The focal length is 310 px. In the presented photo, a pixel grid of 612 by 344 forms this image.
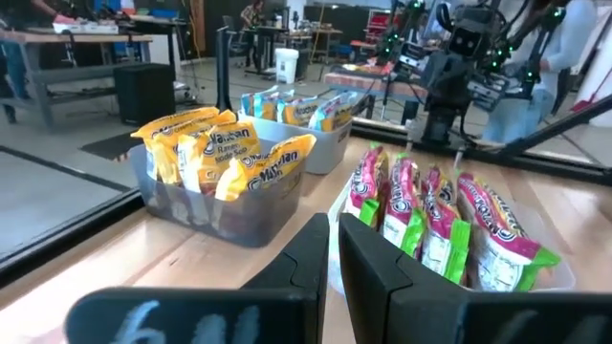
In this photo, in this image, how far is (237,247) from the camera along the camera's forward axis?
35.3 cm

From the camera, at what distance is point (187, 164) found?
345mm

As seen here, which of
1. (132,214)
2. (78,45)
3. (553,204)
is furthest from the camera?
(78,45)

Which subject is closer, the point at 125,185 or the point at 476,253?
the point at 476,253

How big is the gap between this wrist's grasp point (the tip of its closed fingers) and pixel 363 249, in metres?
0.033

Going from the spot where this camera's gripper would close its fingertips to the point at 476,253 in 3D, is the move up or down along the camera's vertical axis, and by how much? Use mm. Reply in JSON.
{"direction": "down", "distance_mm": 47}

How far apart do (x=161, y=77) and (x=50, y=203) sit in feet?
6.240

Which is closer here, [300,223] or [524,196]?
[300,223]

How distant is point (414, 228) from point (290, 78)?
5.981 metres

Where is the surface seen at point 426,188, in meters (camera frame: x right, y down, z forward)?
(0.115, 0.014, 0.299)

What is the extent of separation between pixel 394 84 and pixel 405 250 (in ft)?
5.161

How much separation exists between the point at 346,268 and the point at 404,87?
1.692 metres

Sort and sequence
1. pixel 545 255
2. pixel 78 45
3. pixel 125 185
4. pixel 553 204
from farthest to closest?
pixel 78 45, pixel 125 185, pixel 553 204, pixel 545 255

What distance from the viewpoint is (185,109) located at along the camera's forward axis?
3704mm

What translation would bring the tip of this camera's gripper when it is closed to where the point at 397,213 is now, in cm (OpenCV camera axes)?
(6.4, 1.3, 14.7)

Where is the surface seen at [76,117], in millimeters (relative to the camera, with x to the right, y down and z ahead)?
(-2497, -623, 3311)

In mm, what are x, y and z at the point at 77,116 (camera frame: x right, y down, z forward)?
(-2513, -640, 3346)

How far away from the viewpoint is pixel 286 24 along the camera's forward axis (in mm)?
5603

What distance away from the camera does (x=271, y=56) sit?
19.608 ft

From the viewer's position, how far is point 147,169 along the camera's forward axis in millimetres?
360

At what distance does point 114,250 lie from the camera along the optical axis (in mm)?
330

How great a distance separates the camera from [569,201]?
529mm

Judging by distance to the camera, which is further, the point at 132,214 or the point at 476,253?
the point at 132,214

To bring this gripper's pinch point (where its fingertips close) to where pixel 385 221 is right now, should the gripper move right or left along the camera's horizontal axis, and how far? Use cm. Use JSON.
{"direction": "right", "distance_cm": 5.6}

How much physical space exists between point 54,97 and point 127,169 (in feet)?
4.522

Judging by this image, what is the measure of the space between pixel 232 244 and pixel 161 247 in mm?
77

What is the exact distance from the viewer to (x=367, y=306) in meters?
0.073
